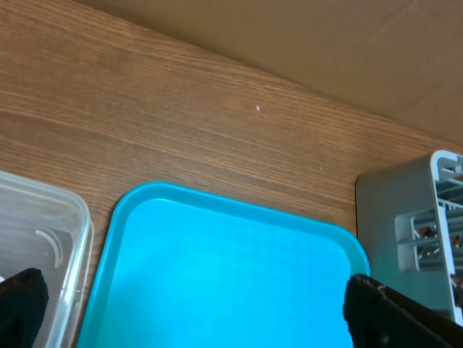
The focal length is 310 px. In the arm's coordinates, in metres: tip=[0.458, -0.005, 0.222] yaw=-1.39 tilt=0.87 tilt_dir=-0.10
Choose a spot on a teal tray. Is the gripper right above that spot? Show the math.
Teal tray: at (225, 271)
Where the gripper would land: (121, 291)
Offset right in the picture ≈ 0.106 m
Offset up in the picture ≈ 0.021 m
Picture right, in the arm's axes = (cos(yaw), sin(yaw)) = (cos(-1.39), sin(-1.39)) = (0.180, -0.984)
Picture up, in the arm's axes = (-sin(yaw), cos(yaw)) = (0.984, 0.180)
Move = offset right * picture right + offset up * picture up = 0.106 * (0.180, -0.984) + 0.021 * (0.984, 0.180) = (0.040, -0.101) m
Goal = tip + move = (0.458, -0.005) + (0.040, -0.101) = (0.498, -0.106) m
Length of the move = sqrt(0.040^2 + (-0.101)^2) = 0.109 m
Lined up (within 0.02 m)? 0.109 >= 0.02, so no
